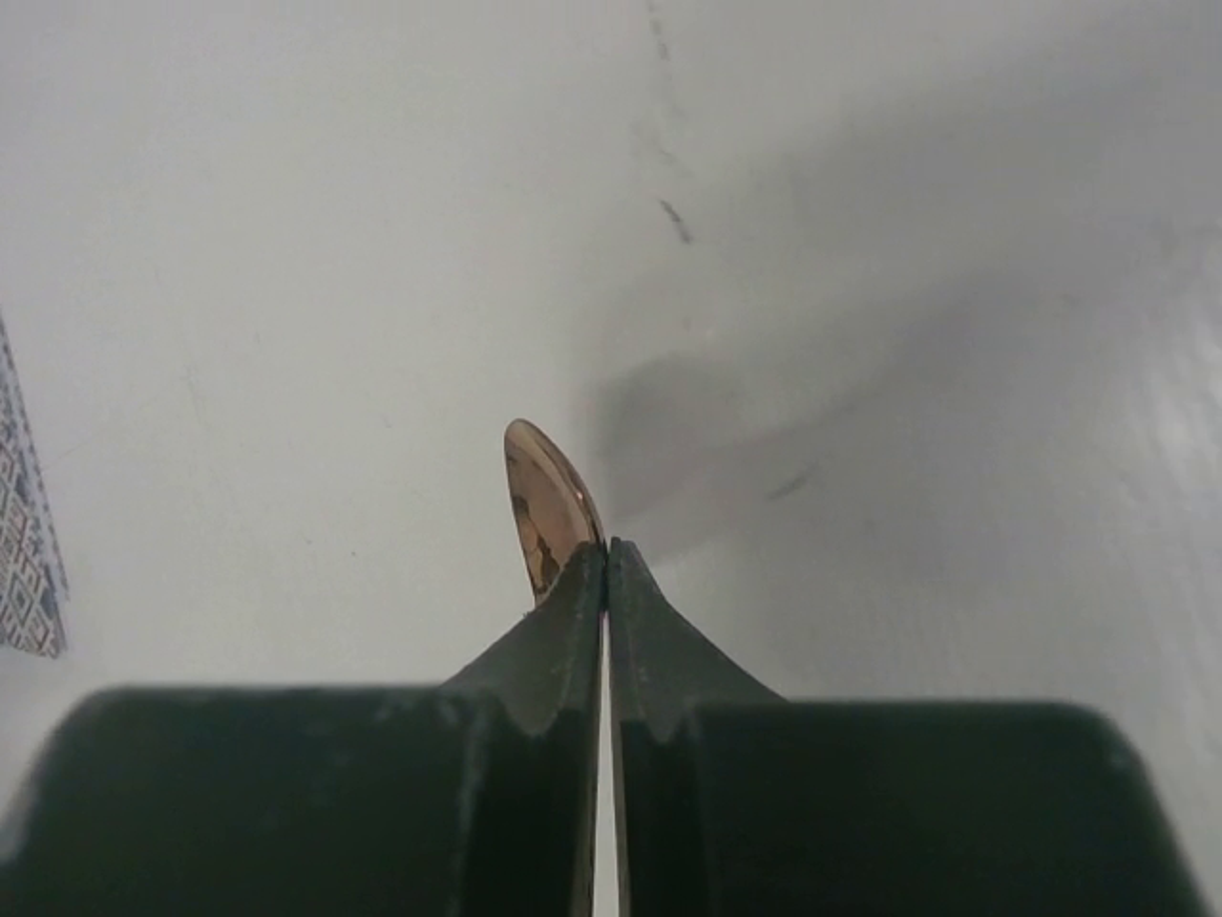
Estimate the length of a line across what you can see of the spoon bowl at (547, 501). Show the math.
Physical span ≈ 1.6 cm
Edge pixels: (513, 515), (589, 496)
Span in the image = √((589 - 513)² + (515 - 496)²) = 78 px
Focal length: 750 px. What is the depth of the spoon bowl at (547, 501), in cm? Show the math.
Distance from the camera = focal length × physical span / span in the image = 750 × 1.6 / 78 = 15.4 cm
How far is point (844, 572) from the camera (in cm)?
17.0
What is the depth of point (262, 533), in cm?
28.8
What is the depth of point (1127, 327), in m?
0.135
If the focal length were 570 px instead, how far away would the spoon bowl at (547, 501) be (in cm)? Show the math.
Distance from the camera = focal length × physical span / span in the image = 570 × 1.6 / 78 = 11.7 cm
